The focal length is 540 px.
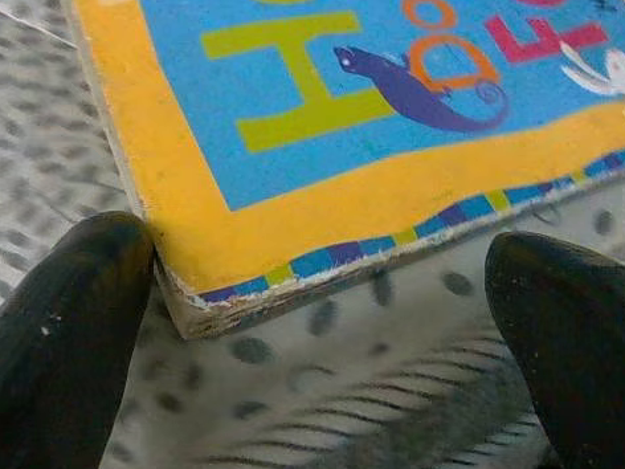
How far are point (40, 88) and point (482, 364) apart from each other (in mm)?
109

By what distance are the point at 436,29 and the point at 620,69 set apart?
57 millimetres

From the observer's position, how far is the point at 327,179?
0.11 meters

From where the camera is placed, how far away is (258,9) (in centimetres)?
12.5

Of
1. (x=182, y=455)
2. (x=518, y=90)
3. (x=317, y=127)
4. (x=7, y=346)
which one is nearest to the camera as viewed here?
(x=7, y=346)

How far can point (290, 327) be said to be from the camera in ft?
0.34

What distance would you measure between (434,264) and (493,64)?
0.06m

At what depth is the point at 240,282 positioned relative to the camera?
10.1cm

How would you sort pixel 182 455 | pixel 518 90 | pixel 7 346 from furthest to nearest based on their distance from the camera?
1. pixel 518 90
2. pixel 182 455
3. pixel 7 346

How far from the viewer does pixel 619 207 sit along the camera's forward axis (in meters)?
0.14

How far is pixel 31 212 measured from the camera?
102 millimetres

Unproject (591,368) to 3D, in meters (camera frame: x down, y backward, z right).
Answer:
(0.018, -0.074, 0.037)

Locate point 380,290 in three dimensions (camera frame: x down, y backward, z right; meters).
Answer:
(0.011, -0.109, 0.014)

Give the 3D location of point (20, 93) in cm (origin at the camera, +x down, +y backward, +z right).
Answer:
(-3.0, -11.1, -6.3)

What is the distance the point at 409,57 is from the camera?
13.1 centimetres

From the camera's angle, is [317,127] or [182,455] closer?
[182,455]

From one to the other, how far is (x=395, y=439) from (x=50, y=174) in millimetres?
85

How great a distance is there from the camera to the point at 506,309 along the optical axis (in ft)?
0.32

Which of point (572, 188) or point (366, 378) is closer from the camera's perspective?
point (366, 378)

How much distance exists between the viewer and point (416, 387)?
107mm

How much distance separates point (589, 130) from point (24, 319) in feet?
0.45

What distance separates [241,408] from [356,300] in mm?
30

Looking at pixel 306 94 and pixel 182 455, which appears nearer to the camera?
pixel 182 455
